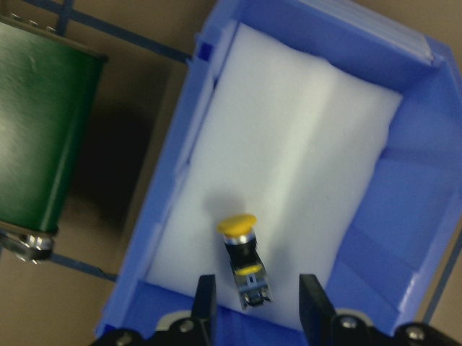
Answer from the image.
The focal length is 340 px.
- the yellow-capped button at x=236, y=226 from gripper fingertips: 6 inches.
